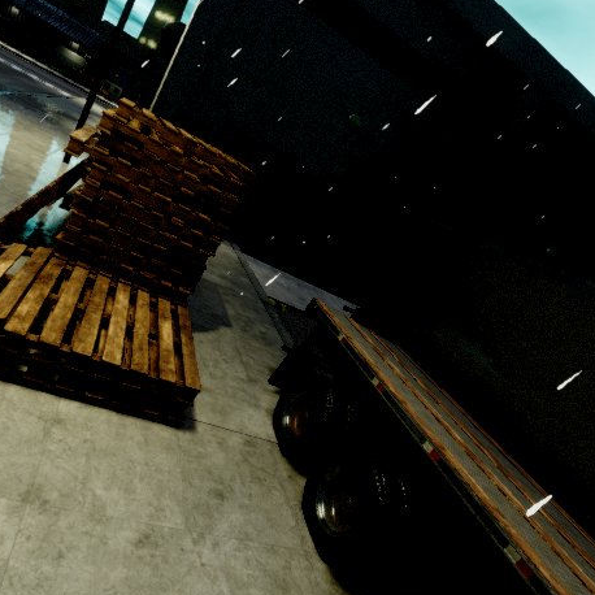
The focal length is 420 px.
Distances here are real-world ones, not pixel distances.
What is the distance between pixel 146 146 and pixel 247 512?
14.2ft

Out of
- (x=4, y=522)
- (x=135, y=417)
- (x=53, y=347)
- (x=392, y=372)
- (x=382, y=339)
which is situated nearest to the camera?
(x=4, y=522)

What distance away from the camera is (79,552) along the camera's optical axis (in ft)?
9.26

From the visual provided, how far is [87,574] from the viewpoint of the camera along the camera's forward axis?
274 cm

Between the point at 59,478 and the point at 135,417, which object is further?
the point at 135,417

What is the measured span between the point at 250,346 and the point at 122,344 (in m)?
3.34

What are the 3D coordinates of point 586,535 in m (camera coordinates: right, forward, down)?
(2.83, 4.60, 2.35)

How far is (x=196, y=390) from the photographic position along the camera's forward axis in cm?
434

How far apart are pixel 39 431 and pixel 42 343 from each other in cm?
77

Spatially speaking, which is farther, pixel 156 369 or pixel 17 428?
pixel 156 369

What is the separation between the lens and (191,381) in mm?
4402

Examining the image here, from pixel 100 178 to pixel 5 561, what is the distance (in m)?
4.07

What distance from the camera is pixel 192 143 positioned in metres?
5.19

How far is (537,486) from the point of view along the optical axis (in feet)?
16.7

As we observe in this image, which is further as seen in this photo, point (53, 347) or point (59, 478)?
point (53, 347)

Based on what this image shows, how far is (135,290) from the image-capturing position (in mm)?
5736

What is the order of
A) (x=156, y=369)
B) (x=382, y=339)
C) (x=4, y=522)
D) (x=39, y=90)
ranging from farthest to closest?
(x=39, y=90)
(x=382, y=339)
(x=156, y=369)
(x=4, y=522)

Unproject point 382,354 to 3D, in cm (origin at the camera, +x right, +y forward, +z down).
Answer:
(118, 620, 80)

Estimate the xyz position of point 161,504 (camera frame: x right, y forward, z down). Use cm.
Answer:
(-118, 355, 177)

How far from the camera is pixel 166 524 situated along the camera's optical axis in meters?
3.42

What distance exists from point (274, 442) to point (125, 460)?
2.04 meters

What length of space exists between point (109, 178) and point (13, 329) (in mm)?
2357

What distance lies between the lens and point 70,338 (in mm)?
4521
